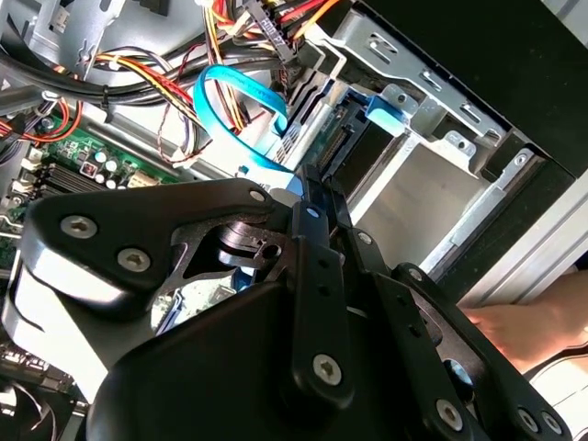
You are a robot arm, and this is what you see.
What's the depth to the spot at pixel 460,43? The depth is 0.126 m.
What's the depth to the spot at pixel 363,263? The depth is 0.111 m.
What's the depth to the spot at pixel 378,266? The depth is 0.112 m.
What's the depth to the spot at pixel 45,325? The depth is 0.075 m.
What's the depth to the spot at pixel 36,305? The depth is 0.074 m.
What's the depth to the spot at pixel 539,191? The depth is 0.156 m.
